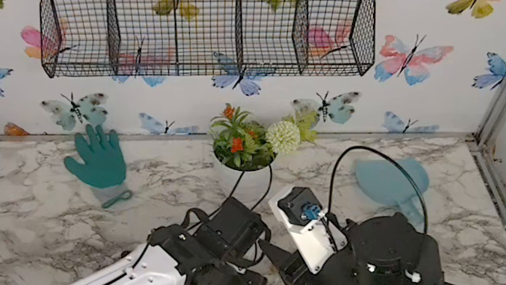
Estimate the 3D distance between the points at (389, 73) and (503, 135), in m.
0.31
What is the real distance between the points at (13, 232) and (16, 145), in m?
0.25
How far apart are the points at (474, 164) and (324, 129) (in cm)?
33.1
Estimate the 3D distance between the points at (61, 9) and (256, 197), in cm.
51.6
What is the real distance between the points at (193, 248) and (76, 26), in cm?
58.2
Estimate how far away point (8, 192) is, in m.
1.16
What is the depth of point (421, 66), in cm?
113.4
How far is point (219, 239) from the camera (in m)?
0.67
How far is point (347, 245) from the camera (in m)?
0.61
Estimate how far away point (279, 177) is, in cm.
116.7
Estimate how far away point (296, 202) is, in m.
0.55
